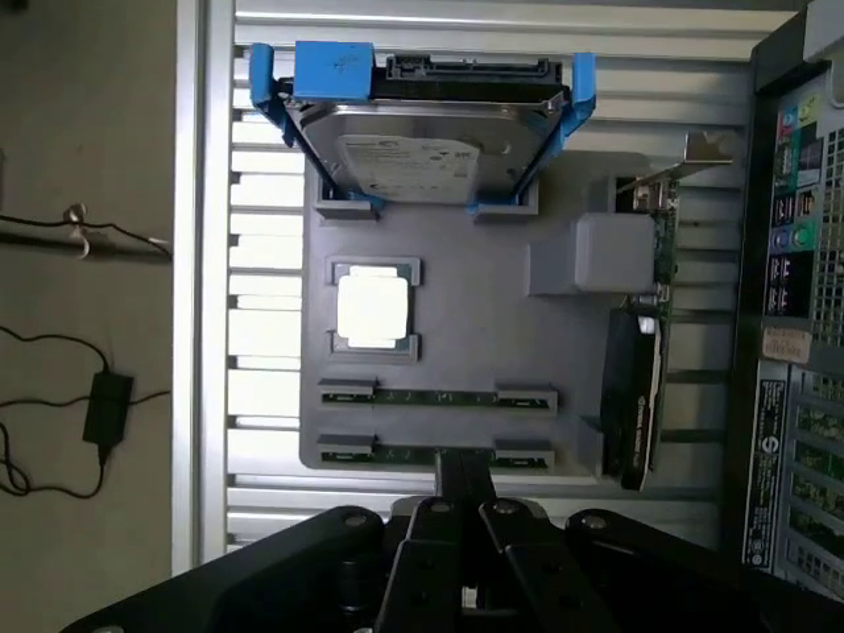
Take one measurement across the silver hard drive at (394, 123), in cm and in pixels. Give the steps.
Actual size ≈ 11.3 cm
Edge pixels: (268, 118), (573, 132)
Size in pixels = √((573 − 268)² + (132 − 118)²) = 305 px
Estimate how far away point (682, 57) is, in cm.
32.8
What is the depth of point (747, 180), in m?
0.312
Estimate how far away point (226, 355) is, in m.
0.341
